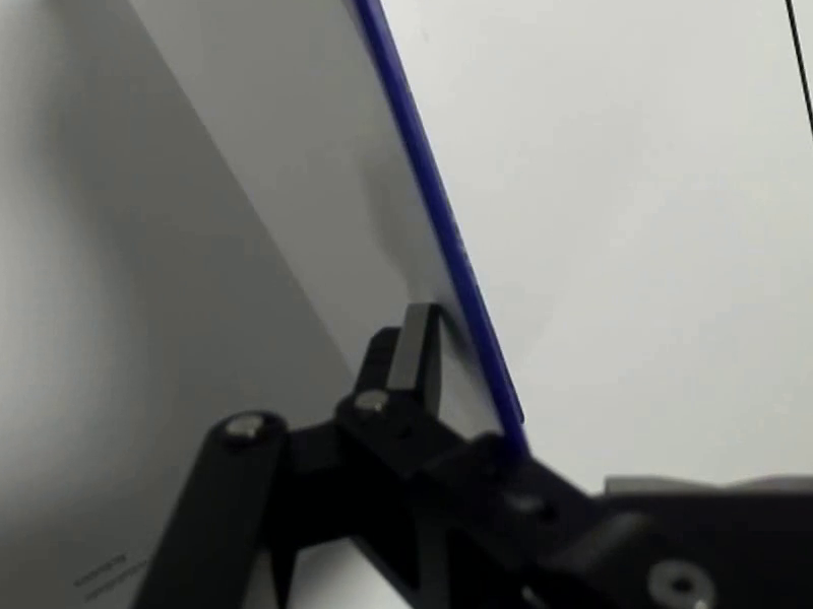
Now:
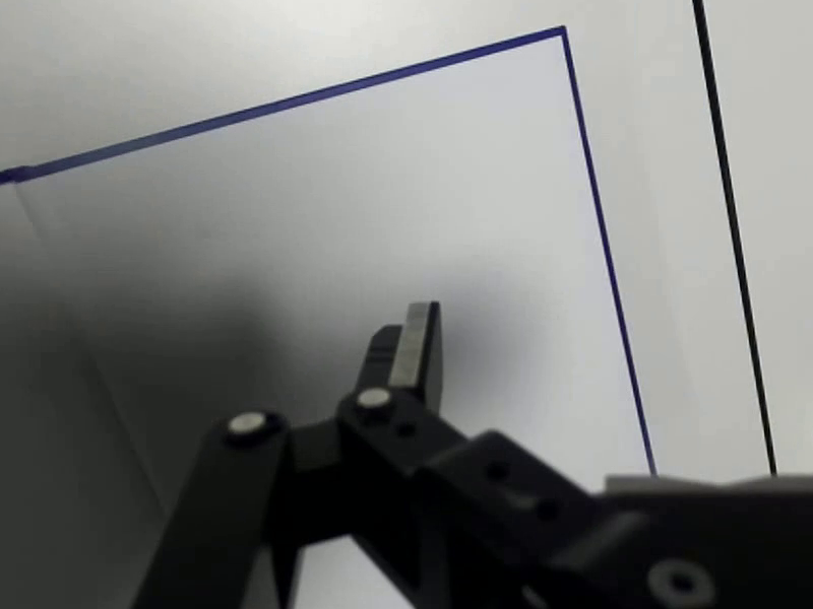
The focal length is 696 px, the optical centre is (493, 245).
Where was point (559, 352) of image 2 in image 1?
[684, 127]
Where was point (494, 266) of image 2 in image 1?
[634, 46]
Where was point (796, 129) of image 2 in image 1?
out of view
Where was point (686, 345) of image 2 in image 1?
[768, 129]
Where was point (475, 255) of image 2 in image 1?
[620, 35]
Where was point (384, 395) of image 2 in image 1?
on the gripper
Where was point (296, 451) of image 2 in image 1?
on the gripper
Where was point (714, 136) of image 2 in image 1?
out of view
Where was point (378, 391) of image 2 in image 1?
on the gripper
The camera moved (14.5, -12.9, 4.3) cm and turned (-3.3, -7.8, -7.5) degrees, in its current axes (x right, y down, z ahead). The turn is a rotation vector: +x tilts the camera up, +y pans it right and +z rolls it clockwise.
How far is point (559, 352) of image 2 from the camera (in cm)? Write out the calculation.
In image 1: (684, 127)
Lens distortion: small
Without the rotation = (684, 127) rotated by (3.3, 7.8, 7.5) degrees = (811, 112)
Shift in x = 811 - 559 = 252 px
Pixels from centre = 811 - 493 = 318 px
Depth = (focal length · move right - pixels from centre · move ahead) / shift = (696 · 14.5 - 318 · 4.3) / 252 = (10092 - 1367.4) / 252 = 8724.6 / 252 = 34.6 cm
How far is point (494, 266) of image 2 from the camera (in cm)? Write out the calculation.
In image 1: (634, 46)
Lens distortion: small
Without the rotation = (634, 46) rotated by (3.3, 7.8, 7.5) degrees = (769, 21)
Shift in x = 769 - 494 = 275 px
Pixels from centre = 769 - 493 = 276 px
Depth = (focal length · move right - pixels from centre · move ahead) / shift = (696 · 14.5 - 276 · 4.3) / 275 = (10092 - 1186.8) / 275 = 8905.2 / 275 = 32.4 cm
